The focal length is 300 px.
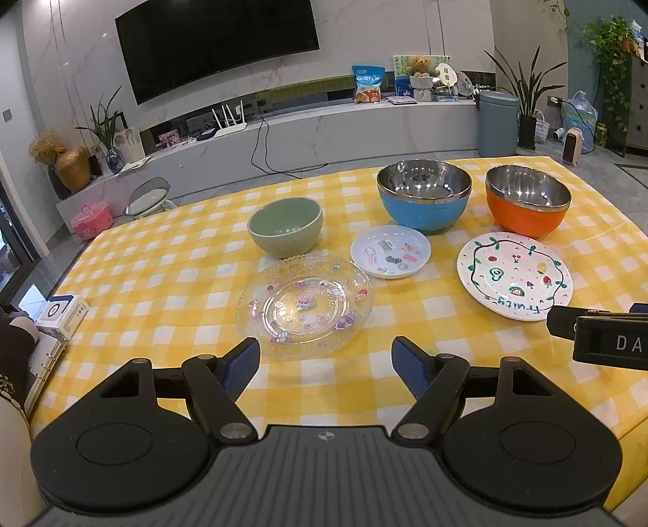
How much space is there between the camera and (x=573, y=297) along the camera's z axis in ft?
0.87

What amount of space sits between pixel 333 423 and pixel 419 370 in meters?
0.15

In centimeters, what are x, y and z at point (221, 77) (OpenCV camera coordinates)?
(-65.2, -121.3, 154.3)

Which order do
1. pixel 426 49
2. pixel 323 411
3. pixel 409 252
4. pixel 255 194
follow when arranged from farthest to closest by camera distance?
pixel 426 49 > pixel 255 194 > pixel 409 252 > pixel 323 411

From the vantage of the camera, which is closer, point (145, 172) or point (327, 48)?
point (327, 48)

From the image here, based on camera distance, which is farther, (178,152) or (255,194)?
(178,152)

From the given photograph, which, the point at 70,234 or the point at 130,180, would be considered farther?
the point at 70,234

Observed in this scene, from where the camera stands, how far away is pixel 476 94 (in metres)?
1.39

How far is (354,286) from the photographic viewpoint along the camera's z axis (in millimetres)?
340

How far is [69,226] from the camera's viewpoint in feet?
5.97

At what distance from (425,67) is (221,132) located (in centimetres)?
131.6

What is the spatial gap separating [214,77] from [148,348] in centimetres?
185.8

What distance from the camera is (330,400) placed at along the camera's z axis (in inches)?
9.62

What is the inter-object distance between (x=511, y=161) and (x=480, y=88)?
1.51 meters

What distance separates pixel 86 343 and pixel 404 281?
45.3 centimetres

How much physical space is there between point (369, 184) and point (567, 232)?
0.35 meters

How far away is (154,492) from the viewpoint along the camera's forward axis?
3.8 centimetres

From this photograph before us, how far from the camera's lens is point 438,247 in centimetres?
37.2

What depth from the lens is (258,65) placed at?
4.984 ft

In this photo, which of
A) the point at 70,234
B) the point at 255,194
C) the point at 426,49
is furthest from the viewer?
the point at 70,234

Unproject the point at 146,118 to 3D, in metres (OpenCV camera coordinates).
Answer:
(-1.251, -1.057, 1.651)

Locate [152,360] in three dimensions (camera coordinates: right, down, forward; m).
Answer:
(-0.202, 0.105, 0.301)

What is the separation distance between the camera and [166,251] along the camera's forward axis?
1.585 feet
